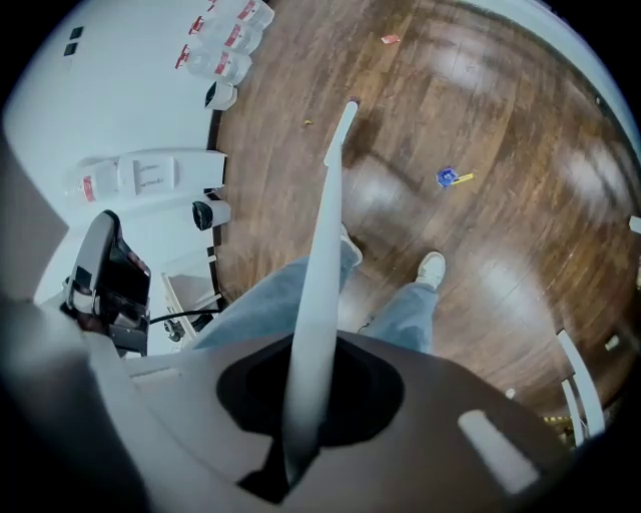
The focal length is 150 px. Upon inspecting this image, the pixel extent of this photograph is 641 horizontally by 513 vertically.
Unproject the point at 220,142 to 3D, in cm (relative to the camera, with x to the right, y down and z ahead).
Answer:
(-88.7, -101.4, 107.1)

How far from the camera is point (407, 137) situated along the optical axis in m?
0.443

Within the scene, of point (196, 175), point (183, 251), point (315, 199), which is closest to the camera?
point (315, 199)

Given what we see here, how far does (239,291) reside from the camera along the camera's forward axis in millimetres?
1758

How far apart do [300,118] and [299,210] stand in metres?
0.505

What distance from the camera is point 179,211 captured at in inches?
41.24

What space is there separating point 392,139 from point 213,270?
2.513 meters

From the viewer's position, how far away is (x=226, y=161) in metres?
1.092

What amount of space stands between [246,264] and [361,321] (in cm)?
114.1

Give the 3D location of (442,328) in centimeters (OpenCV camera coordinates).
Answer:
(62.7, 37.9, 58.3)

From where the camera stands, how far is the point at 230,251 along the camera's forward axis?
1.534 metres

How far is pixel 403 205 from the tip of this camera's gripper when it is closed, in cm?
61.2

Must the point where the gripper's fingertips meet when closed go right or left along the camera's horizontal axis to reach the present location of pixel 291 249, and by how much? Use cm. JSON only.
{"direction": "left", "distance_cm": 15.7}

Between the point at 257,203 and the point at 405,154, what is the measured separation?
944mm

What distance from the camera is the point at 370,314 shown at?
0.800m

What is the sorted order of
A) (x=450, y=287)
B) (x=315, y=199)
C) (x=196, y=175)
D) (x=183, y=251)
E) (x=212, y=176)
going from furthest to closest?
(x=183, y=251), (x=212, y=176), (x=196, y=175), (x=315, y=199), (x=450, y=287)

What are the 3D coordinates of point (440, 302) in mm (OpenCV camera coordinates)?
(565, 227, 563)

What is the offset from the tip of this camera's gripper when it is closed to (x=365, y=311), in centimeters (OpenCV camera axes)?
(28.2, 28.3, 70.7)

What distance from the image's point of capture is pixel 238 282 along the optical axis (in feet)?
5.503

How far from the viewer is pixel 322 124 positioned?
1.953 ft

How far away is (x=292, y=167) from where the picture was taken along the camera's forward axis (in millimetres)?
765

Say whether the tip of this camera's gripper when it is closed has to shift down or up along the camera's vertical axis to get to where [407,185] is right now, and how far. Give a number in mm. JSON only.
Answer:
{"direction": "up", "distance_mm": 314}

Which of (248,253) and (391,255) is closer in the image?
(391,255)

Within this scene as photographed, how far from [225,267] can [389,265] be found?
6.165ft

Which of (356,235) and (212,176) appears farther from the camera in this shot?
(212,176)

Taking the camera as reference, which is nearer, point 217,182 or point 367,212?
point 367,212

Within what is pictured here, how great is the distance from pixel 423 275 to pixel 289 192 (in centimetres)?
79.2
